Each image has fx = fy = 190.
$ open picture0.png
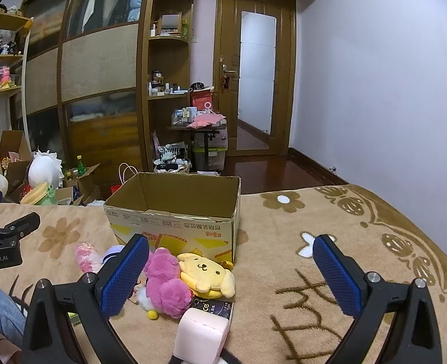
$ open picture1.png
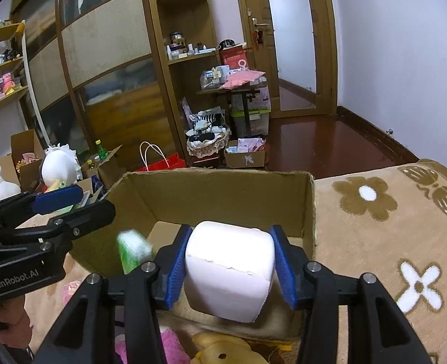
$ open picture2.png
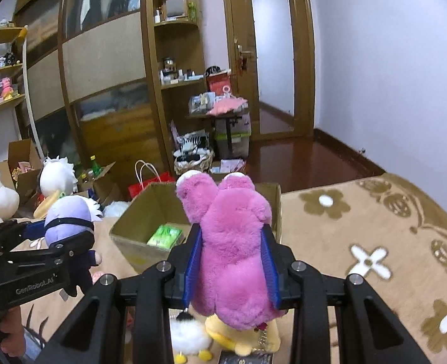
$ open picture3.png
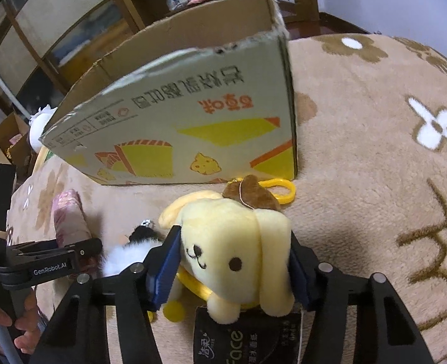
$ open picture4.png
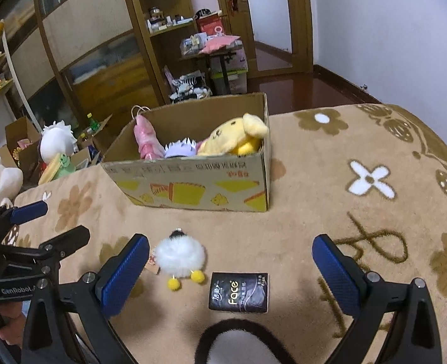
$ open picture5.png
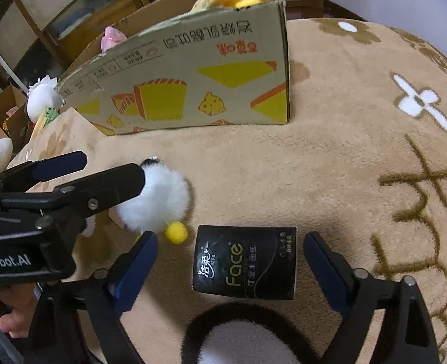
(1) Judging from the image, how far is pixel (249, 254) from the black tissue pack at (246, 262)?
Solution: 5 millimeters
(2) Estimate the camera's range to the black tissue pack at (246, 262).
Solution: 107 millimeters
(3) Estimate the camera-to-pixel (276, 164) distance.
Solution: 150 millimeters
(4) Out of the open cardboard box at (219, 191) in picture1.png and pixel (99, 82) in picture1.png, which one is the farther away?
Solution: pixel (99, 82) in picture1.png
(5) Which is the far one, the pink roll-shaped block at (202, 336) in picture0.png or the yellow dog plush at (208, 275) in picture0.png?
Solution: the yellow dog plush
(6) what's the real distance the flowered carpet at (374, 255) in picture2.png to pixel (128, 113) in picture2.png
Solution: 1485 millimeters
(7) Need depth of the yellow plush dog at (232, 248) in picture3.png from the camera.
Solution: 84 millimeters
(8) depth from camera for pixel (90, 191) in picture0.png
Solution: 1053 millimeters
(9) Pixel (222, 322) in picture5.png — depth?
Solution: 115 millimeters
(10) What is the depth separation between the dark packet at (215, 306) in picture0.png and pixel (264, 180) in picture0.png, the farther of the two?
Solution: 1487 millimeters
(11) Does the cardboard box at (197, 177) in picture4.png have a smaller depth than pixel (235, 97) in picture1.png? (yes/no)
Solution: yes
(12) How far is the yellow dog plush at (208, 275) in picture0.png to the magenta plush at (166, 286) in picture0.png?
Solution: 64 millimeters
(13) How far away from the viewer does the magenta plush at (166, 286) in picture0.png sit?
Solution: 226 millimeters
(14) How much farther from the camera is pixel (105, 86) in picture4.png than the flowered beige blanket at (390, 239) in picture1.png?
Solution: 921 millimeters
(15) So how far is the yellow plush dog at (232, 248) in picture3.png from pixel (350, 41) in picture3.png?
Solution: 335 millimeters
